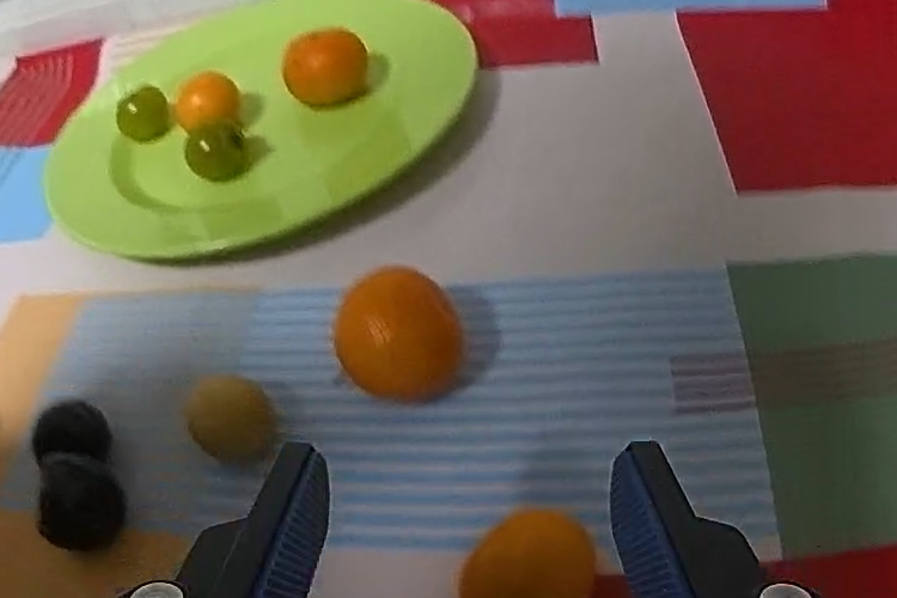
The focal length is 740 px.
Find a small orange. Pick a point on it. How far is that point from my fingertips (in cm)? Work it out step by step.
Where the fingertips would meet: at (475, 464), depth ≈ 12.9 cm
Small orange: at (395, 333), depth ≈ 20.6 cm
Forward = object depth - fingertip depth = 20.6 - 12.9 = 7.7 cm
Right of the fingertips ≈ -2.2 cm
Down from the fingertips ≈ -1.6 cm
Distance = √(forward² + right² + down²) = √(7.7² + (-2.2)² + (-1.6)²) = 8.2 cm
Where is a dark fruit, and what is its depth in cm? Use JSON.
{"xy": [83, 505], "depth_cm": 18.6}
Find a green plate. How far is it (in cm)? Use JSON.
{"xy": [122, 197], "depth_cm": 31.0}
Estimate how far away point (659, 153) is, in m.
0.30
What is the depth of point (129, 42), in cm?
42.9
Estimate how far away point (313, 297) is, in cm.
26.5
